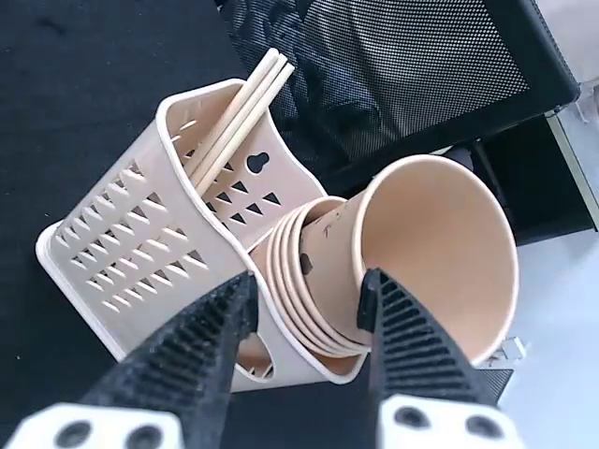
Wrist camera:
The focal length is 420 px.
> Which has the lower depth value, pixel (x=59, y=42) or pixel (x=508, y=188)?
1: pixel (x=508, y=188)
2: pixel (x=59, y=42)
2
> Which has the lower depth value, pixel (x=160, y=87) or pixel (x=535, y=142)?
1: pixel (x=535, y=142)
2: pixel (x=160, y=87)
2
> Which has the lower depth value, pixel (x=312, y=189) or pixel (x=515, y=222)?
1: pixel (x=312, y=189)
2: pixel (x=515, y=222)
1
